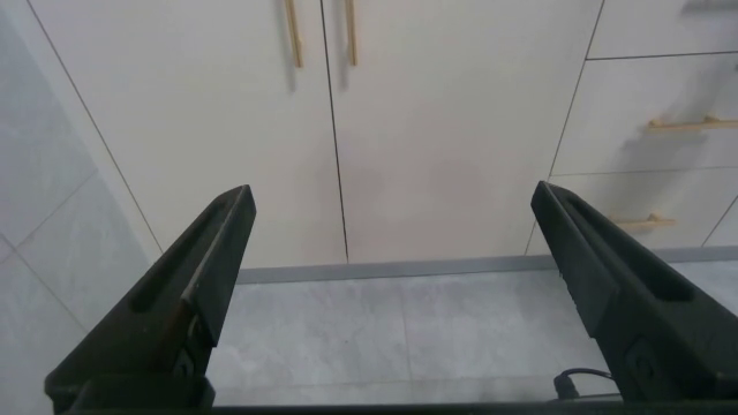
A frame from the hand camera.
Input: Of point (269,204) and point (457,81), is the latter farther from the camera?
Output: No
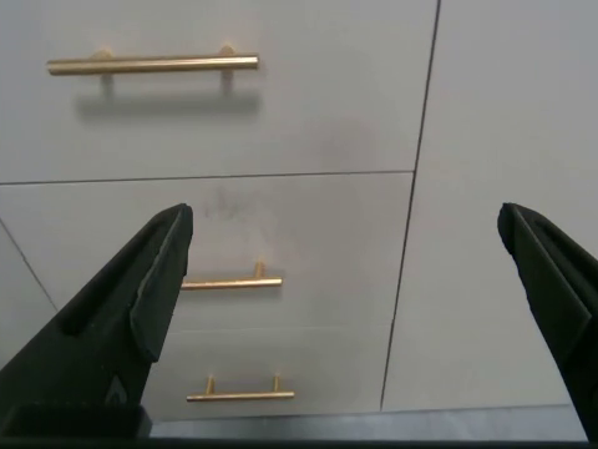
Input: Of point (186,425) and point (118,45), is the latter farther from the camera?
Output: No
